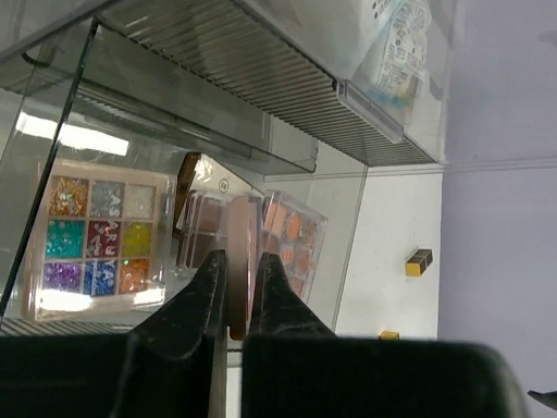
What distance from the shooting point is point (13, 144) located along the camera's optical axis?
20.5cm

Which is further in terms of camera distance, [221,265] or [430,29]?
[430,29]

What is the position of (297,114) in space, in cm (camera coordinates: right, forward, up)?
(1.0, 22.7, 5.0)

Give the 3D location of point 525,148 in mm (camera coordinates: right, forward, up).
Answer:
(500, 878, 122)

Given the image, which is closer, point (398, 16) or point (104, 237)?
point (104, 237)

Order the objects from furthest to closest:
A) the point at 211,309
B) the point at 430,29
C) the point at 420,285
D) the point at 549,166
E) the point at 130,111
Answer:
the point at 549,166 → the point at 420,285 → the point at 430,29 → the point at 130,111 → the point at 211,309

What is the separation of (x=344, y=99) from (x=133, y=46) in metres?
0.088

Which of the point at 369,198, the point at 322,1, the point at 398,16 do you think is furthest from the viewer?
the point at 369,198

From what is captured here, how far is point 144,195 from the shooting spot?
0.218 meters

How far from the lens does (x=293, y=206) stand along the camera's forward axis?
0.933 ft

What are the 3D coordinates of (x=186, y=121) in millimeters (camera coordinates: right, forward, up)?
(-54, 247, 51)

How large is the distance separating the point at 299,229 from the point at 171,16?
0.585 ft

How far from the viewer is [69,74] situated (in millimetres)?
151

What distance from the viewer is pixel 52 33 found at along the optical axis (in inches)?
5.73

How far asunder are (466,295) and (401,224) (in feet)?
1.030

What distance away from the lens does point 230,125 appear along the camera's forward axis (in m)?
0.271

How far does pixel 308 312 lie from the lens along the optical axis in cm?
9.1

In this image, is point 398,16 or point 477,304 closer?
point 398,16

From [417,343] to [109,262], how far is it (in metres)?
0.196

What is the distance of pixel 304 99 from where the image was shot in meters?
0.205

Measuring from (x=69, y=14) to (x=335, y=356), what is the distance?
5.85 inches

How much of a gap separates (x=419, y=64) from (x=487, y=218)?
28.35 inches

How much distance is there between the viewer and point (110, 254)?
0.674ft
